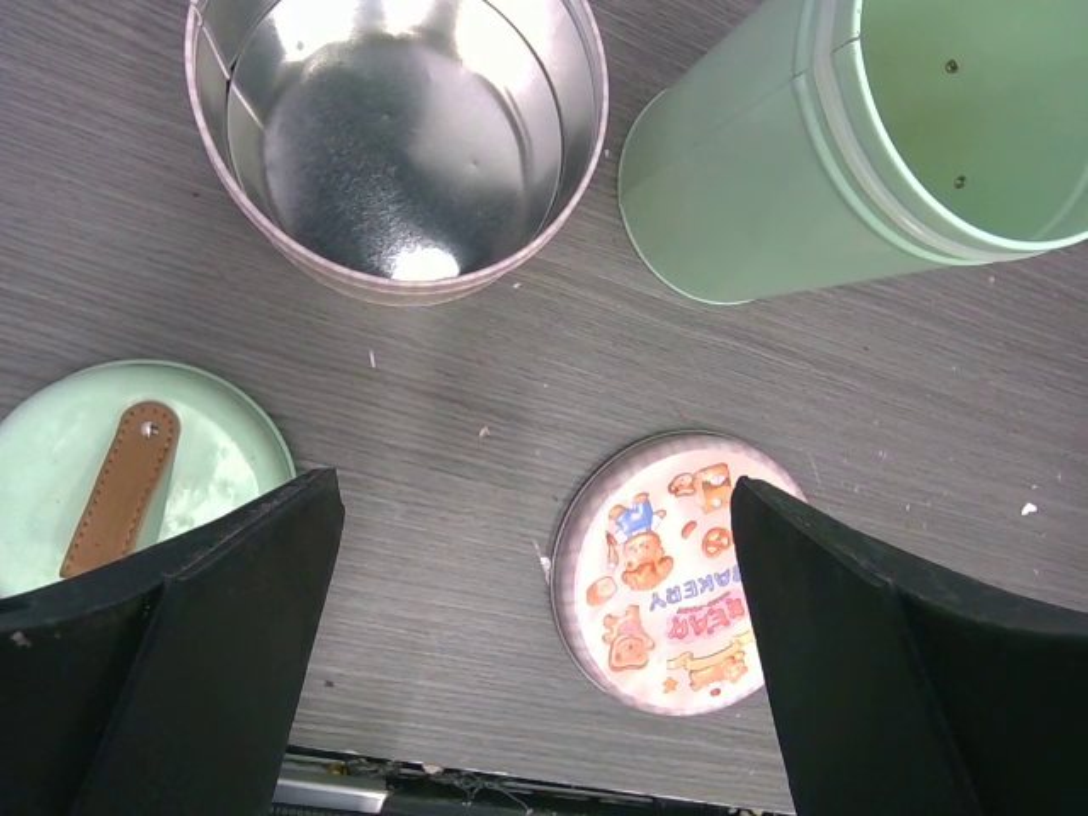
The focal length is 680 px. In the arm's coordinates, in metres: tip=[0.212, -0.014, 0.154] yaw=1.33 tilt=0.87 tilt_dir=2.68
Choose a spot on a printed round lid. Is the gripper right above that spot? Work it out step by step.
Printed round lid: at (648, 587)
Going straight down, the gripper lands at: (451, 438)
Gap right in the image ≈ 0.088 m
Gap up in the image ≈ -0.068 m
Image right, in the arm's axes = (cos(yaw), sin(yaw)) = (cos(1.33), sin(1.33)) = (0.238, 0.971)
Image up, in the arm's axes = (-sin(yaw), cos(yaw)) = (-0.971, 0.238)
Move = gap right × image right + gap up × image up = 0.088 × (0.238, 0.971) + (-0.068) × (-0.971, 0.238) = (0.087, 0.069) m
New position = tip + move = (0.212, -0.014) + (0.087, 0.069) = (0.299, 0.055) m
Distance to move = √(0.087² + 0.069²) = 0.111 m
Lined up (within 0.02 m)? 0.111 ≥ 0.02, so no
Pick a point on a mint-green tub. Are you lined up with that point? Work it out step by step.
Mint-green tub: at (855, 140)
Going straight down, the gripper lands at: (451, 438)
Gap right in the image ≈ 0.080 m
Gap up in the image ≈ 0.084 m
Image right, in the arm's axes = (cos(yaw), sin(yaw)) = (cos(1.33), sin(1.33)) = (0.238, 0.971)
Image up, in the arm's axes = (-sin(yaw), cos(yaw)) = (-0.971, 0.238)
Move = gap right × image right + gap up × image up = 0.080 × (0.238, 0.971) + 0.084 × (-0.971, 0.238) = (-0.063, 0.098) m
New position = tip + move = (0.212, -0.014) + (-0.063, 0.098) = (0.149, 0.084) m
Distance to move = √((-0.063)² + 0.098²) = 0.117 m
Lined up (within 0.02 m)? 0.117 ≥ 0.02, so no
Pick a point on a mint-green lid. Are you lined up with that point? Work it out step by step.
Mint-green lid: at (232, 458)
Going straight down, the gripper lands at: (451, 438)
Gap right in the image ≈ -0.084 m
Gap up in the image ≈ -0.005 m
Image right, in the arm's axes = (cos(yaw), sin(yaw)) = (cos(1.33), sin(1.33)) = (0.238, 0.971)
Image up, in the arm's axes = (-sin(yaw), cos(yaw)) = (-0.971, 0.238)
Move = gap right × image right + gap up × image up = -0.084 × (0.238, 0.971) + (-0.005) × (-0.971, 0.238) = (-0.015, -0.083) m
New position = tip + move = (0.212, -0.014) + (-0.015, -0.083) = (0.197, -0.097) m
Distance to move = √((-0.015)² + (-0.083)²) = 0.084 m
Lined up (within 0.02 m)? 0.084 ≥ 0.02, so no
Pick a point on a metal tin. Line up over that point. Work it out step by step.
Metal tin: at (405, 143)
Going straight down, the gripper lands at: (451, 438)
Gap right in the image ≈ -0.020 m
Gap up in the image ≈ 0.122 m
Image right, in the arm's axes = (cos(yaw), sin(yaw)) = (cos(1.33), sin(1.33)) = (0.238, 0.971)
Image up, in the arm's axes = (-sin(yaw), cos(yaw)) = (-0.971, 0.238)
Move = gap right × image right + gap up × image up = -0.020 × (0.238, 0.971) + 0.122 × (-0.971, 0.238) = (-0.123, 0.010) m
New position = tip + move = (0.212, -0.014) + (-0.123, 0.010) = (0.089, -0.004) m
Distance to move = √((-0.123)² + 0.010²) = 0.123 m
Already lined up (within 0.02 m)? 0.123 ≥ 0.02, so no
